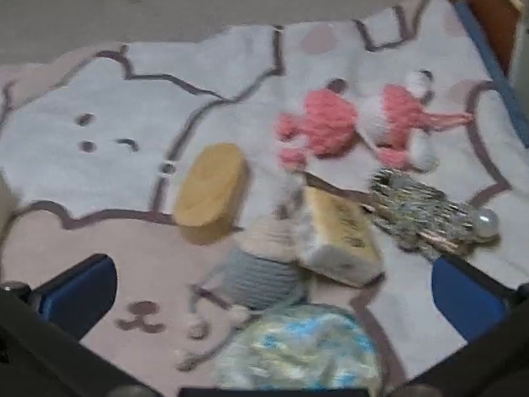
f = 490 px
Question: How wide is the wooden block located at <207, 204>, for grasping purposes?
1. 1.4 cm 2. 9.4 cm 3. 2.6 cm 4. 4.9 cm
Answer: 4.

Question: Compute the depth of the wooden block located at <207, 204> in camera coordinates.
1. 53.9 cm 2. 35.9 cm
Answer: 2.

